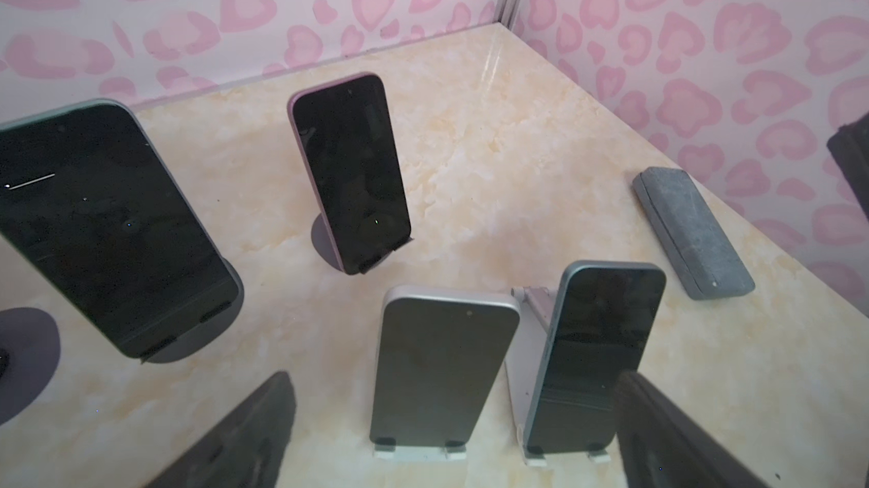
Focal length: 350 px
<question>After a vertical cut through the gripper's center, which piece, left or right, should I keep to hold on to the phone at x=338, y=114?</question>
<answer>Left.</answer>
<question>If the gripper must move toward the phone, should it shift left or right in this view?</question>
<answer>Left.</answer>
